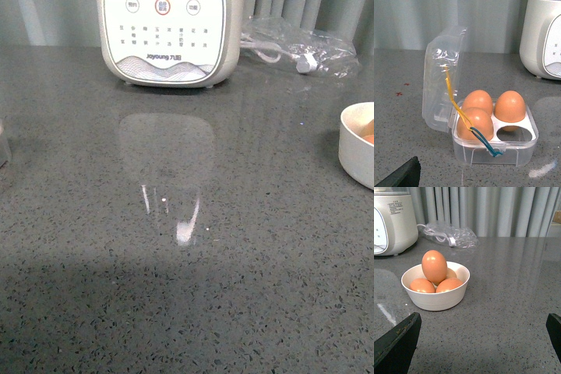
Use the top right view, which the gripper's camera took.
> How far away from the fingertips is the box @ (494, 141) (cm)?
12.0 centimeters.
